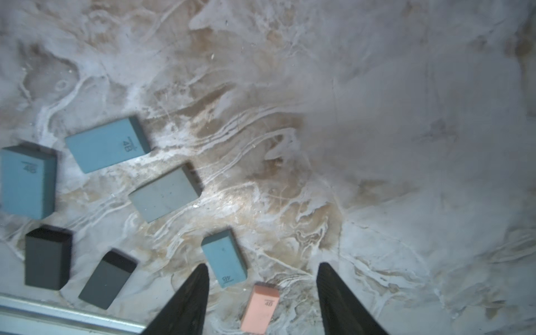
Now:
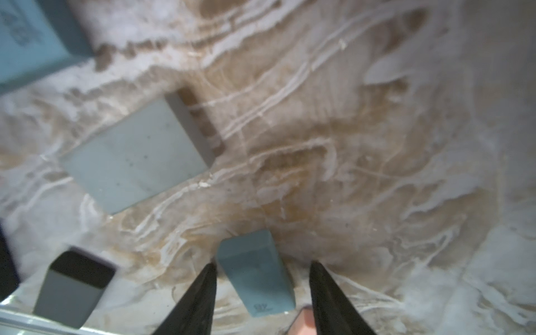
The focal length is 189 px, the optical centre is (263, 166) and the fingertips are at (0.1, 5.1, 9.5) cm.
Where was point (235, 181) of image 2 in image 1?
[211, 203]
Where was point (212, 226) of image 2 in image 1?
[199, 229]
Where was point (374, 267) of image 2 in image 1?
[290, 251]
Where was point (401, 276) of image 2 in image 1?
[306, 256]
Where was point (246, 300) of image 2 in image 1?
[217, 274]
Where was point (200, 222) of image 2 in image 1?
[192, 228]
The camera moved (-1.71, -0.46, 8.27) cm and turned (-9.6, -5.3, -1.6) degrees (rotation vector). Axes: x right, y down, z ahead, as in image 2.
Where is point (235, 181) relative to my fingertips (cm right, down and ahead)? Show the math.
Match in image 1: (211, 203)
Lens distortion: small, but non-square pixels can throw off triangulation
Depth ≈ 7.5 cm
Right of the camera = (x − centre x) × depth ÷ focal length = (235 − 263) × 7.5 ÷ 189 = -1.1 cm
Down from the camera = (y − centre y) × depth ÷ focal length = (181 − 166) × 7.5 ÷ 189 = 0.6 cm
Offset = (right, down, depth) − fingertips = (-1.1, 0.6, 7.5) − (0.1, 5.1, 9.5) = (-1.2, -4.5, -2.0) cm
Between the fingers? no
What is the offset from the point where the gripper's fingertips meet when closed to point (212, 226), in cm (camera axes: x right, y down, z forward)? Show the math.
Match in image 1: (199, 229)
Lens distortion: small, but non-square pixels can throw off triangulation
Depth ≈ 8.5 cm
Right of the camera ≈ -2.3 cm
Down from the camera ≈ 2.5 cm
Offset = (right, down, depth) − fingertips = (-2.3, 2.5, 8.5) − (0.1, 5.1, 9.5) = (-2.4, -2.6, -1.0) cm
Between the fingers? no
